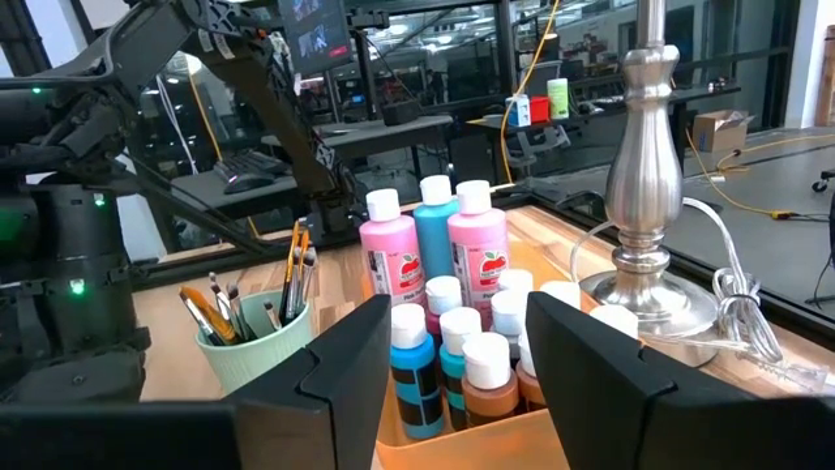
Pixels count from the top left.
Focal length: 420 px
Q1. Lining up with the cup located at 242,360 — what's the left/right and up/down move for the gripper? Give it in millimetres. Use signs: + is right and up.
A1. [-139, -129]

Q2. Ignoring left-right and up-down, how far ahead of the fingers along the gripper's pointing direction is the teal bottle located at 439,206? Give it in millimetres.
A2. 276

Q3. how far in front of the tool tip is the cup located at 242,360, along the approach
Give it in millimetres.
A3. 148

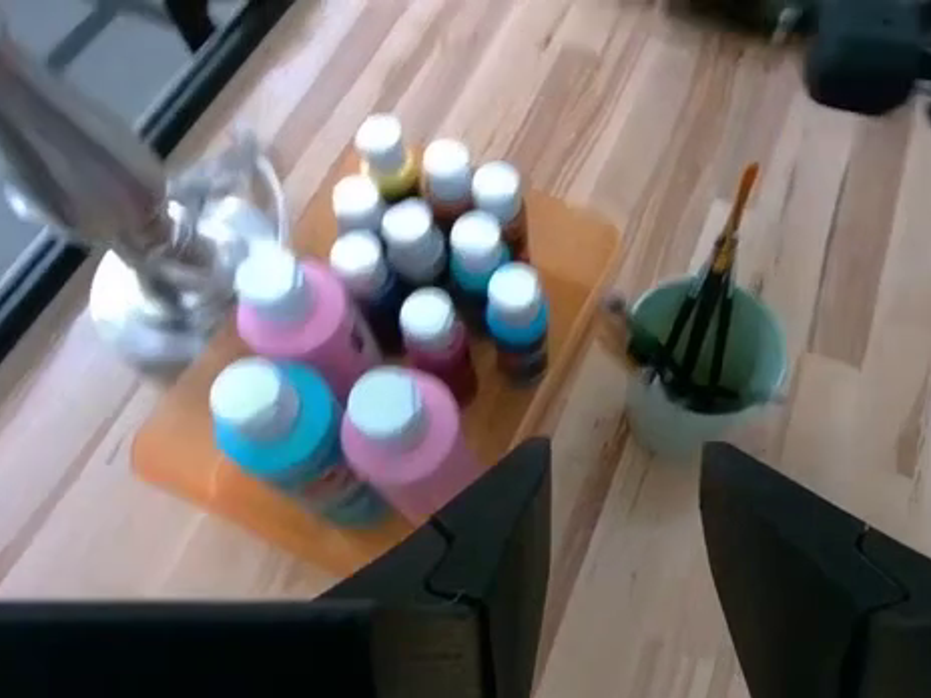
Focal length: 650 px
Q4. Ignoring left-right and up-down, how far ahead of the fingers along the gripper's pointing direction is the orange tray located at 181,462? Give it in millimetres.
A4. 261

Q5. how far in front of the tool tip is the cup located at 671,430, along the approach
Give it in millimetres.
A5. 233

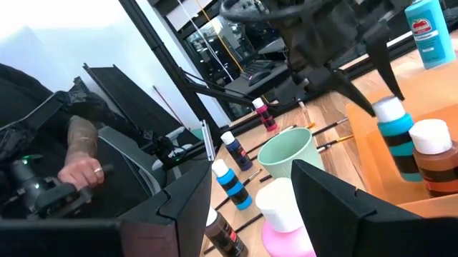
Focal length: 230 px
Q6. Ignoring left-right and up-down, how far ahead of the fingers along the gripper's pointing direction is the white cap located at 430,134? Give it in millimetres.
A6. 98

Q7. how far in front of the tool tip is the sky-blue bottle located at 395,124, along the approach
Give it in millimetres.
A7. 142

